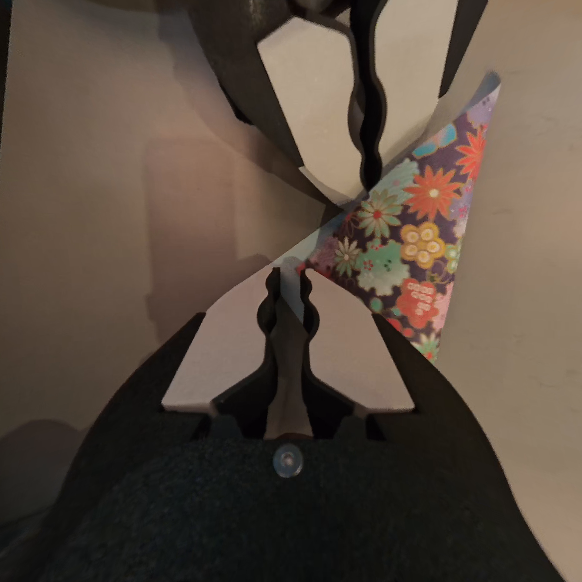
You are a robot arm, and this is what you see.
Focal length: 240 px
> What's the as-the-crow-flies distance from the surface at (x=553, y=276) to the surface at (x=57, y=313)?
A: 7.8 inches
B: 11.9 inches
B
> Tell me the distance from the camera to the surface at (x=397, y=478).
A: 3.9 inches
B: 1.3 inches
C: 2.7 inches
D: 1.8 inches
D
> Depth to the surface at (x=262, y=279), please.
A: 4.5 inches
B: 1.0 inches
C: 9.3 inches
D: 2.1 inches
A
> Estimate the camera's range to the surface at (x=57, y=313).
A: 2.3 inches
B: 5.7 inches
C: 3.6 inches
D: 9.0 inches
B
> How far away from the viewer does the surface at (x=112, y=379) sit?
A: 5.9 inches
B: 11.9 inches
C: 16.9 inches
D: 8.3 inches
A
